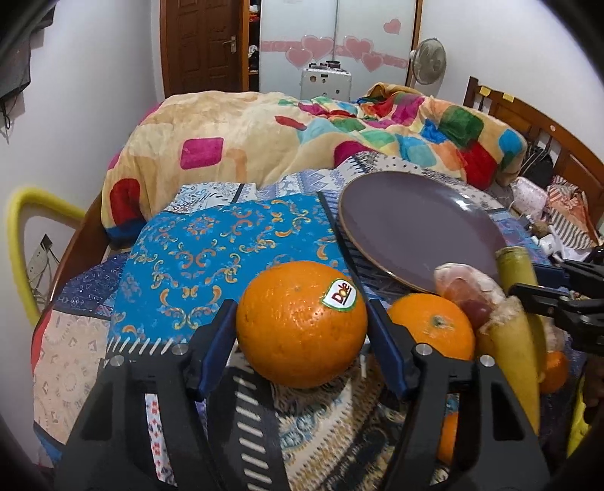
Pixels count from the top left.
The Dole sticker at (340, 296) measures 1.4 cm across.
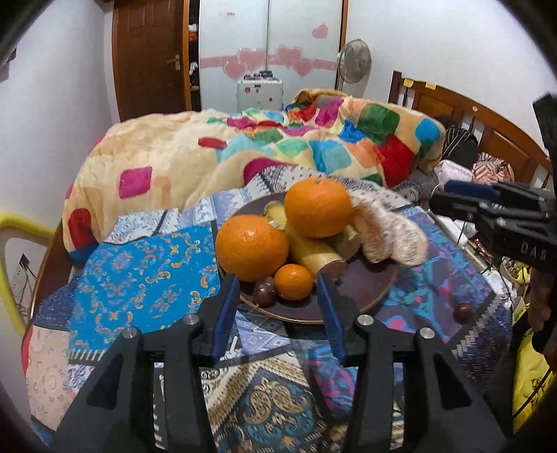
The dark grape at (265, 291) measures 1.9 cm across.
